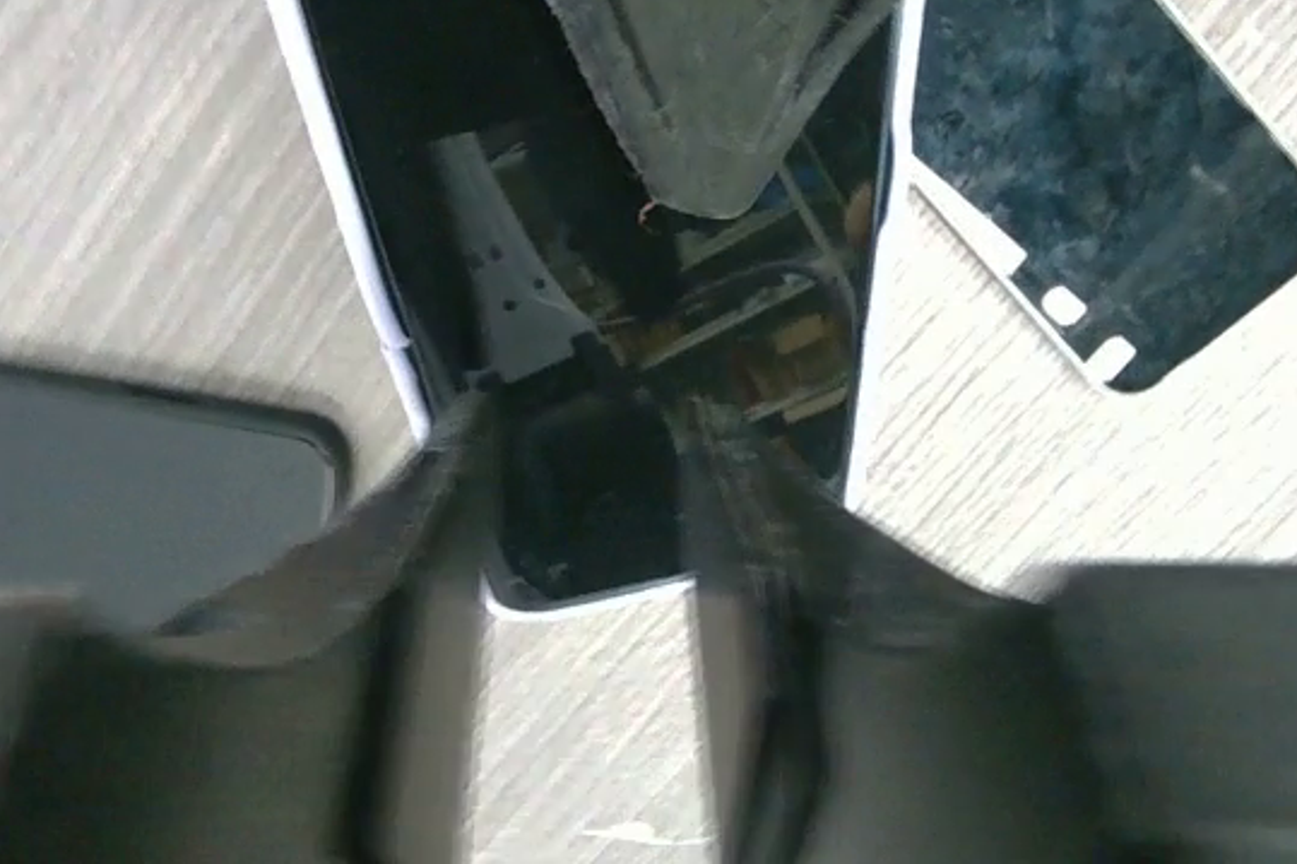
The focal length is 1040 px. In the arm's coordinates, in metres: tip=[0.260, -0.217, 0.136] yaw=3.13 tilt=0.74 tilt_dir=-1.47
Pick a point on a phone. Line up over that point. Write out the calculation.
Phone: at (20, 477)
Going straight down, the gripper lands at: (604, 415)
Error right in the picture: about -0.177 m
Error up in the picture: about -0.054 m
Picture right, in the arm's axes = (cos(yaw), sin(yaw)) = (cos(3.13), sin(3.13)) = (-1.000, 0.012)
Picture up, in the arm's axes = (-sin(yaw), cos(yaw)) = (-0.012, -1.000)
Move = error right * picture right + error up * picture up = -0.177 * (-1.000, 0.012) + (-0.054) * (-0.012, -1.000) = (0.178, 0.052) m
Target = tip + move = (0.260, -0.217) + (0.178, 0.052) = (0.438, -0.165) m
Length of the move = sqrt(0.178^2 + 0.052^2) = 0.185 m
Lined up before the move (within 0.02 m)? 0.185 >= 0.02, so no
